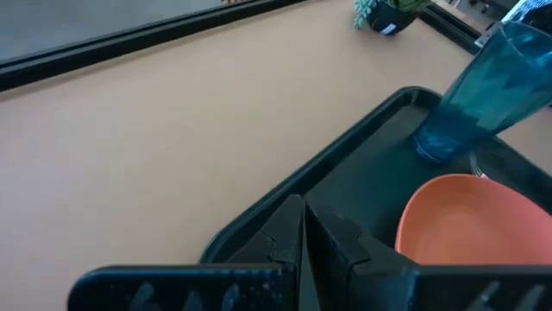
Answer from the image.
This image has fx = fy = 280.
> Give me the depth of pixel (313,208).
I'd say 0.09m.
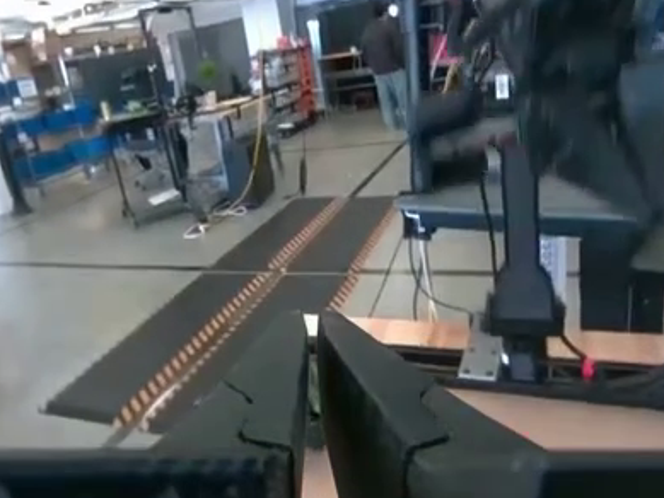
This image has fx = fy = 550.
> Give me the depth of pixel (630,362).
I'd say 0.89m.
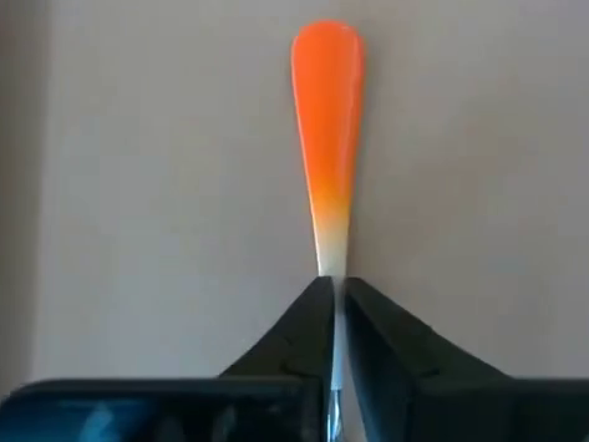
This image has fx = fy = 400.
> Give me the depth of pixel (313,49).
I'd say 0.09m.
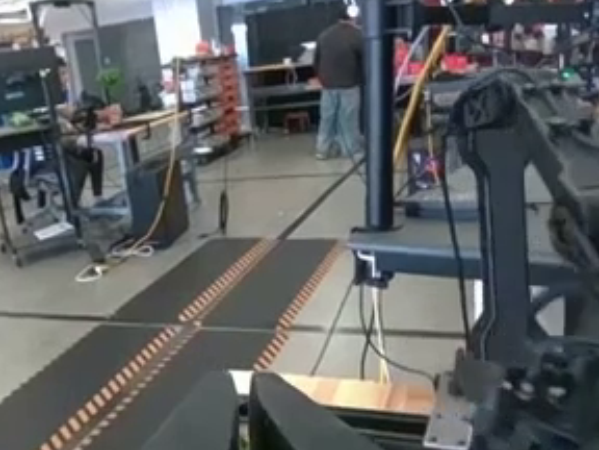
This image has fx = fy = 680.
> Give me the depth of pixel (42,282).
I'd say 4.37m.
